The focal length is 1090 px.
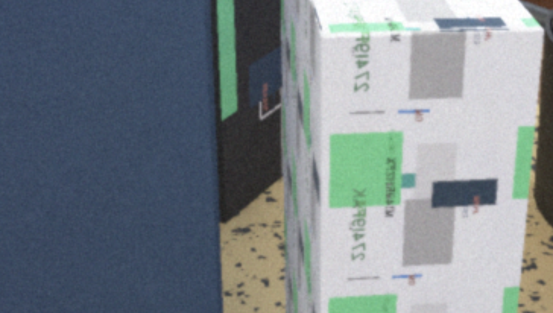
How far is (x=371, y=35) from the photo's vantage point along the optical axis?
0.29 m

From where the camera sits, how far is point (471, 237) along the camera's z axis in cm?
32.2

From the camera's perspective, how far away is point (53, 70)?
0.36m

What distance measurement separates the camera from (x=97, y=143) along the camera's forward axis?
0.38m
